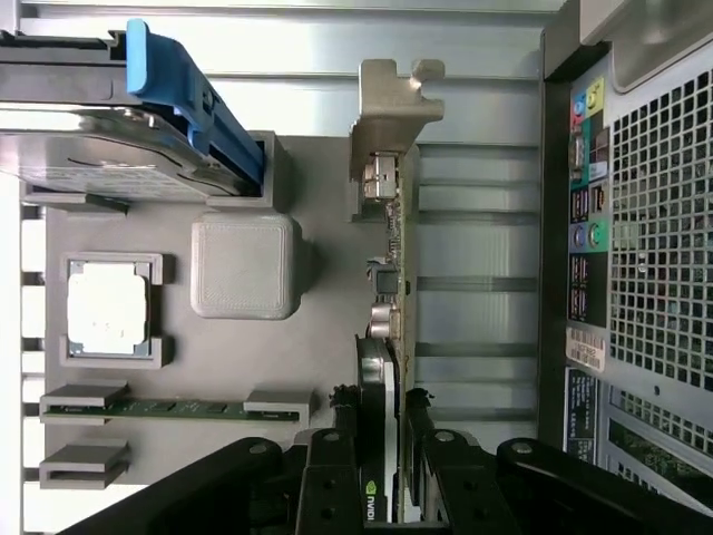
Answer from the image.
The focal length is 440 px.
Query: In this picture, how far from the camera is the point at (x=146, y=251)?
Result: approximately 25.5cm
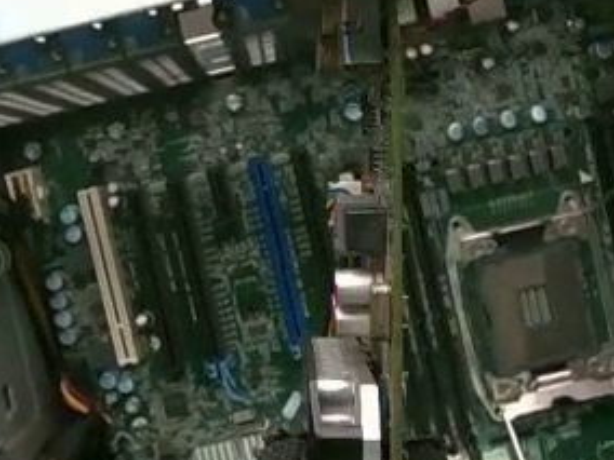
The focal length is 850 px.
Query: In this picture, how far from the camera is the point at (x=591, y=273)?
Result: approximately 41.8cm
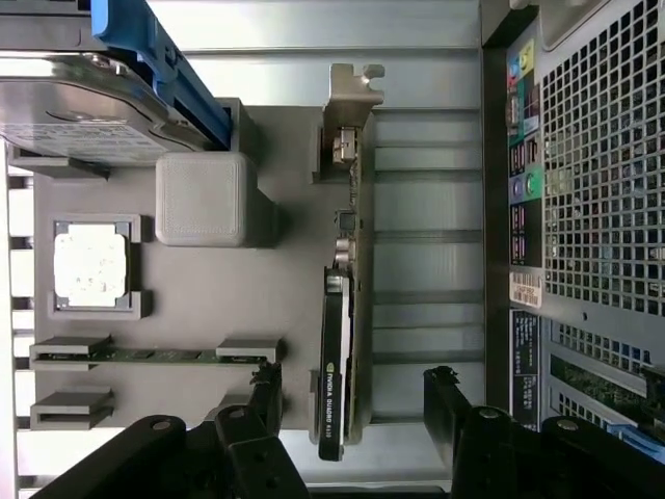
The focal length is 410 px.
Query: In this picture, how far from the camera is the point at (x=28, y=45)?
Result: approximately 11.2cm
